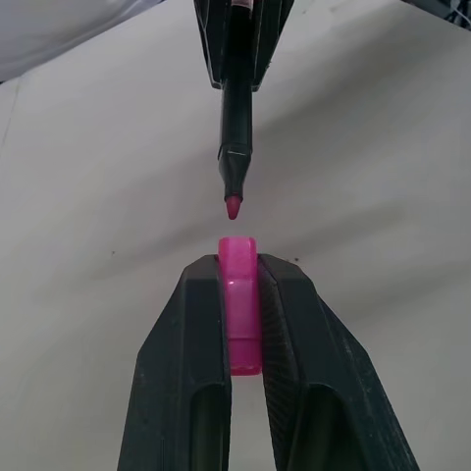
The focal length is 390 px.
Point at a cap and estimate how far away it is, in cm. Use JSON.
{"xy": [237, 294], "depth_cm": 8.8}
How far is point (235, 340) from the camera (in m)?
0.08
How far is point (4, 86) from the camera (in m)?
0.58
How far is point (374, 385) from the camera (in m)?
0.06
